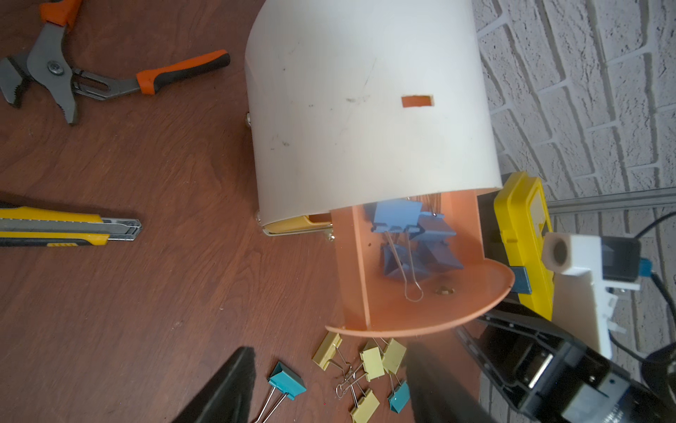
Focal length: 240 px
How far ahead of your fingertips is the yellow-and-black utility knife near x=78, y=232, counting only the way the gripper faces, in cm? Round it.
12 centimetres

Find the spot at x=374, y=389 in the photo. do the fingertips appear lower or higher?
higher

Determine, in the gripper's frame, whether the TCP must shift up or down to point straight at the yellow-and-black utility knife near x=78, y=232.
down

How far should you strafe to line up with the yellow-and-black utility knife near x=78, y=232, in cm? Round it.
left: 23 centimetres

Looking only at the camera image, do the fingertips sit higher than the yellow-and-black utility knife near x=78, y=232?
no

